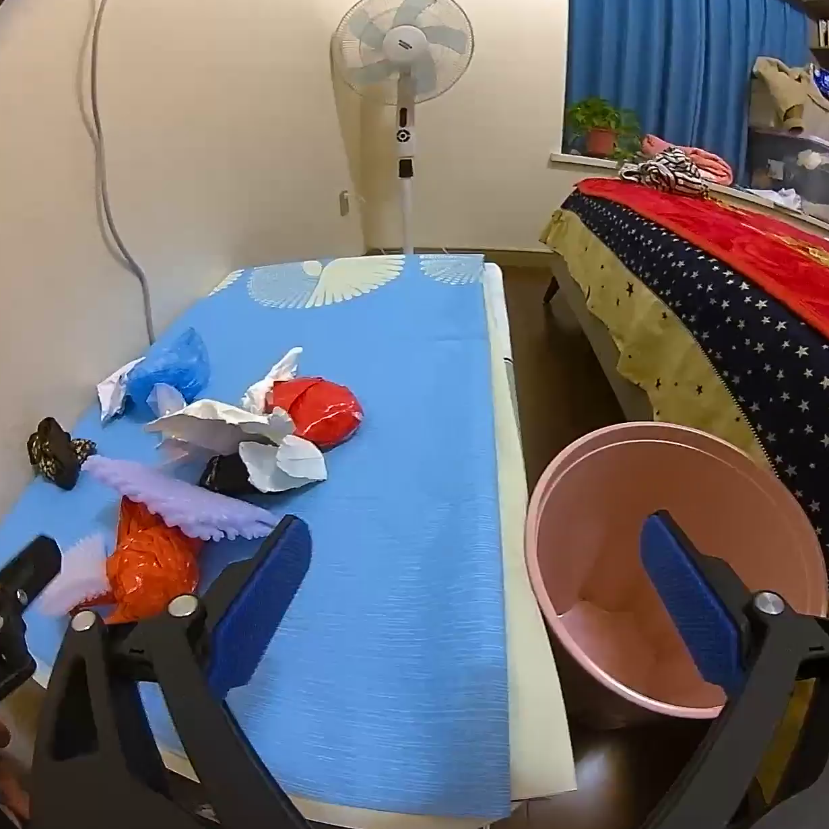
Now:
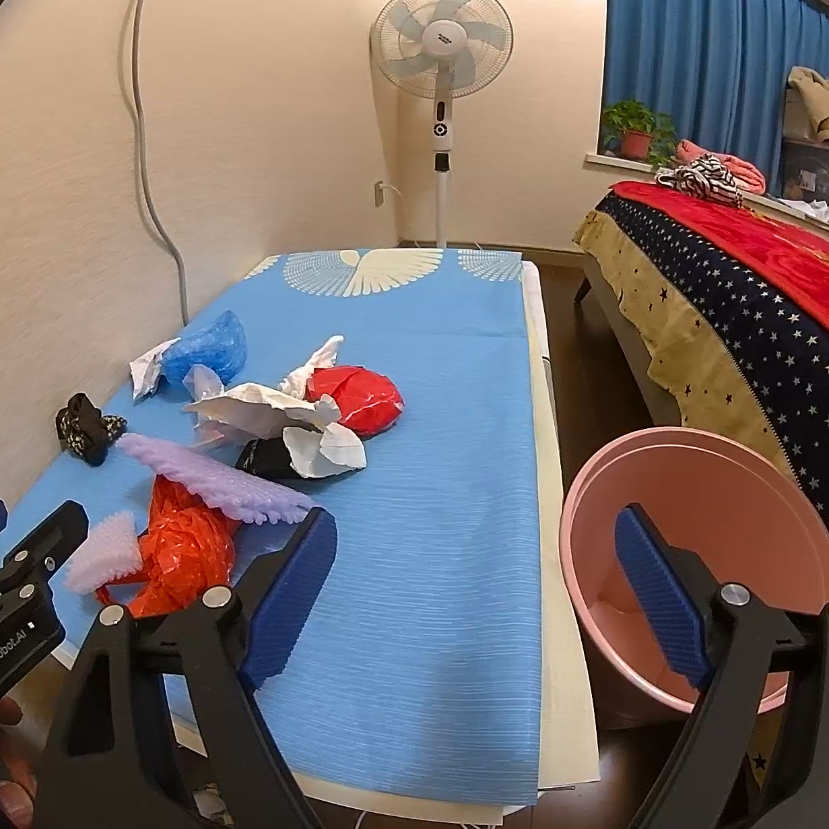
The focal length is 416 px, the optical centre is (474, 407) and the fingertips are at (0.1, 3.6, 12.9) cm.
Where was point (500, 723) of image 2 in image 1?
[468, 734]
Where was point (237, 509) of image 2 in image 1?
[193, 527]
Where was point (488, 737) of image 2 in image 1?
[457, 748]
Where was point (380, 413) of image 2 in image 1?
[339, 424]
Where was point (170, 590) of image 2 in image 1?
[134, 609]
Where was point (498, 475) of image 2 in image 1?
[458, 481]
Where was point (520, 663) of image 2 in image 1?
[486, 673]
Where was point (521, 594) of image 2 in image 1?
[484, 601]
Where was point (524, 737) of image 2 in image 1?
[494, 748]
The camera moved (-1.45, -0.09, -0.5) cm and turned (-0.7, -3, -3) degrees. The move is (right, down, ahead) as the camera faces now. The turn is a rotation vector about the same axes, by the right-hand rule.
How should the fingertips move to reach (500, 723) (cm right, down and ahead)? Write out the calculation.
Match in image 1: (468, 734)
Lens distortion: too large to triangulate
Depth ≈ 14.3 cm
Right of the camera ≈ 1.1 cm
Down from the camera ≈ 13.9 cm
From the fingertips = (right, down, depth) − fingertips = (1.1, 13.9, 14.3) − (0.1, 3.6, 12.9) = (1.0, 10.3, 1.4) cm
Between the fingers? no
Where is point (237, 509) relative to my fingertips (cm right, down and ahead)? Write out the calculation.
Match in image 1: (193, 527)
Lens distortion: too large to triangulate
Depth ≈ 18.6 cm
Right of the camera ≈ -12.3 cm
Down from the camera ≈ 5.3 cm
From the fingertips = (right, down, depth) − fingertips = (-12.3, 5.3, 18.6) − (0.1, 3.6, 12.9) = (-12.4, 1.7, 5.7) cm
Between the fingers? no
